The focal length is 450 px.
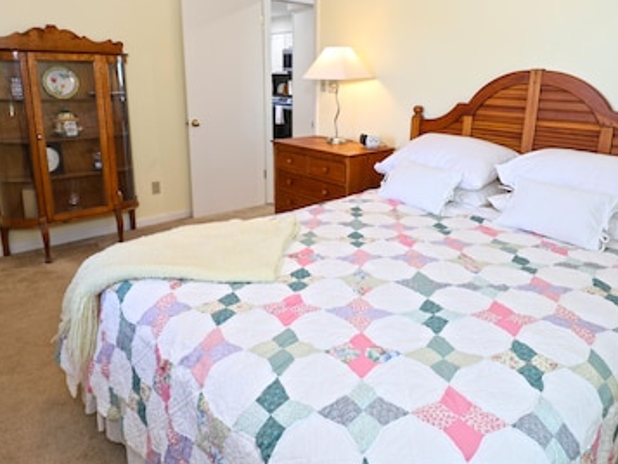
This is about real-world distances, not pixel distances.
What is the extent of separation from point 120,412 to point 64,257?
219 cm

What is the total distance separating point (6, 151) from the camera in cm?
322

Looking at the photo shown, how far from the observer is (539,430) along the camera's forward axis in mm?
951

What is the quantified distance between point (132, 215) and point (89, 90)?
1.11m

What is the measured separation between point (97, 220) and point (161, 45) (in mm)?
1571

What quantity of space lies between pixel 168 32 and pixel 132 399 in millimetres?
3226

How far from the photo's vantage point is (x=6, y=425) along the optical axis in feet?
6.27

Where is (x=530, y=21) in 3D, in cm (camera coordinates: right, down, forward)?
(123, -117, 233)

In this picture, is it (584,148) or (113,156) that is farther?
(113,156)

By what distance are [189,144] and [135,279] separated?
8.95 feet

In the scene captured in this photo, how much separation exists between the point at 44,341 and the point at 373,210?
181 centimetres

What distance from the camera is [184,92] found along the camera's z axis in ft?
12.9

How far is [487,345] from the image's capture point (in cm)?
115

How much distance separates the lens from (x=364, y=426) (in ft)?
3.07

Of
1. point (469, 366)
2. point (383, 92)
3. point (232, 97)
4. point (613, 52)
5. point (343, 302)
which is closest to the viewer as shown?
point (469, 366)

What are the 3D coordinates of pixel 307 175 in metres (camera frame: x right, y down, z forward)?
(-0.01, -0.42, 3.20)

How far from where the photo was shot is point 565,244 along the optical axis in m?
1.80

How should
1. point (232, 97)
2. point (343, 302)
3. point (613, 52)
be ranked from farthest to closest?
point (232, 97), point (613, 52), point (343, 302)

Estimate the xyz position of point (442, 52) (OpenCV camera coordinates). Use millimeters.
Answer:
(865, -1169, 2764)

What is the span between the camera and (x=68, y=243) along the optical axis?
3.69 meters

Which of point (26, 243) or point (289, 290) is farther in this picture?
point (26, 243)

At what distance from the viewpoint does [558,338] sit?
118cm

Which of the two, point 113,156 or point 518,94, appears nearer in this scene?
point 518,94
